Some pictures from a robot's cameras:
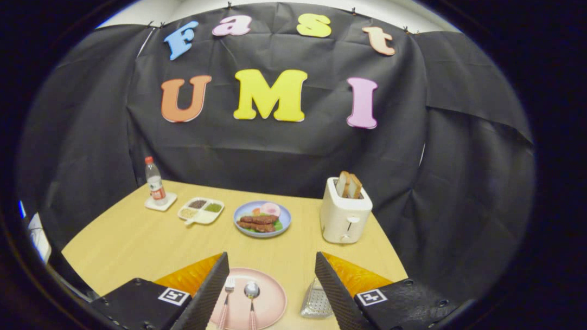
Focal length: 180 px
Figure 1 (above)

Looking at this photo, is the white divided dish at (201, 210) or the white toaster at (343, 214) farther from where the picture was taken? That would be the white divided dish.
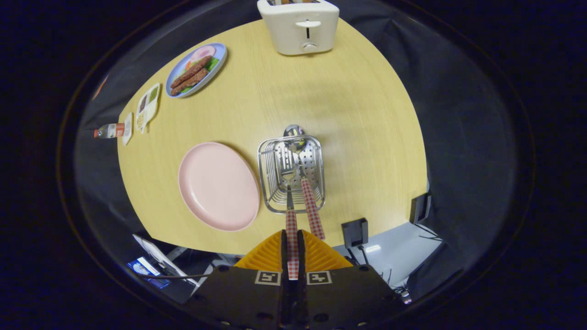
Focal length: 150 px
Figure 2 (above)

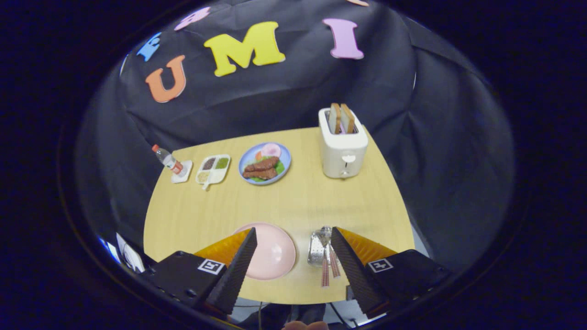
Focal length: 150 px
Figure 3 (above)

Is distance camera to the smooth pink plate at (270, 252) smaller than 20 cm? no
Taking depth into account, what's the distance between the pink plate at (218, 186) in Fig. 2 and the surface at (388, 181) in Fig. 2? About 35.4 cm, straight-line.
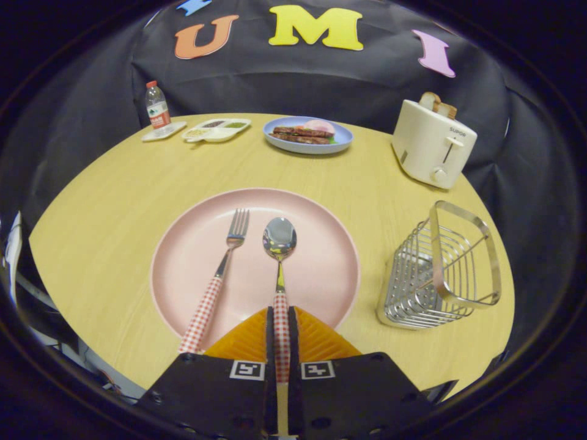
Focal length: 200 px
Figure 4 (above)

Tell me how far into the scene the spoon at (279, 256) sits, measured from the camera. 18.9 cm.
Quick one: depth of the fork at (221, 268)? Somewhere near 17.0 cm.
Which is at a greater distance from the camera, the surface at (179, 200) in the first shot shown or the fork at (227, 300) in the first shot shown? I think the surface at (179, 200) in the first shot shown.
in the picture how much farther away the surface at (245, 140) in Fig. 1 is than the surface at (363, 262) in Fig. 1 By about 39.4 cm.
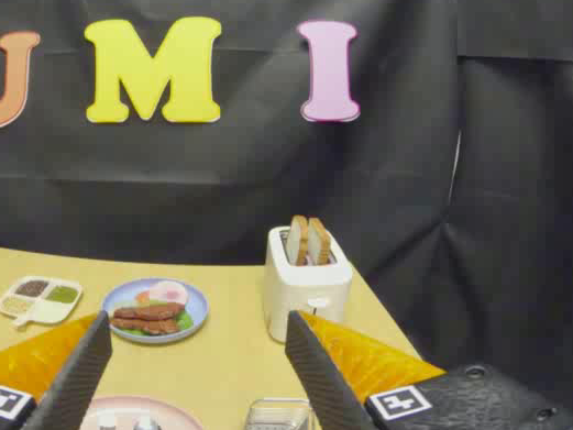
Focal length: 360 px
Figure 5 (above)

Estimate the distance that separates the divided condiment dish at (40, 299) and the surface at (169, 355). Straight line: 28.0 cm.
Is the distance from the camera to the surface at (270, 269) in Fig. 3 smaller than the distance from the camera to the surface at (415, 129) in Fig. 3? yes
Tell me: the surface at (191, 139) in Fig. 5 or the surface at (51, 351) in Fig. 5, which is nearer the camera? The surface at (51, 351) in Fig. 5 is nearer the lens.
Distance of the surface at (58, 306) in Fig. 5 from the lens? About 53.6 cm from the camera.
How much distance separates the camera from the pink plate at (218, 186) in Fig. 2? Roughly 27.6 cm from the viewpoint.
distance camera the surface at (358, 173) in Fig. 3 Maybe 47.9 cm.
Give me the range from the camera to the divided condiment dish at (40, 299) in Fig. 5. Around 53.5 cm.
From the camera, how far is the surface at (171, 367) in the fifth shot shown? Somewhere near 48.9 cm.
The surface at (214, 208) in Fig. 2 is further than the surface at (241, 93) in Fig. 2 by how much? Close to 4.0 cm.
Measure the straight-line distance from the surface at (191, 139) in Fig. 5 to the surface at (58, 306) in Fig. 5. Just about 52.7 cm.
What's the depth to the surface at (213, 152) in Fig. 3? 62.0 cm, roughly.
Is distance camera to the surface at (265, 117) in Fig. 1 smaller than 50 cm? no
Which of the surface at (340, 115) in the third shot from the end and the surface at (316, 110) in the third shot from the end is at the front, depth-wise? The surface at (340, 115) in the third shot from the end sits closer.
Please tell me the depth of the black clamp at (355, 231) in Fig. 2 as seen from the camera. About 26.6 cm.
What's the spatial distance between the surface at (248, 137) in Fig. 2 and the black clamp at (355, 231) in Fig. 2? Roughly 30.5 cm.
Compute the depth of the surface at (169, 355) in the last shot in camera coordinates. Approximately 51.7 cm.
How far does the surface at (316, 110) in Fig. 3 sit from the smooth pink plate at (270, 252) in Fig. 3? Best guess: 71.5 cm.
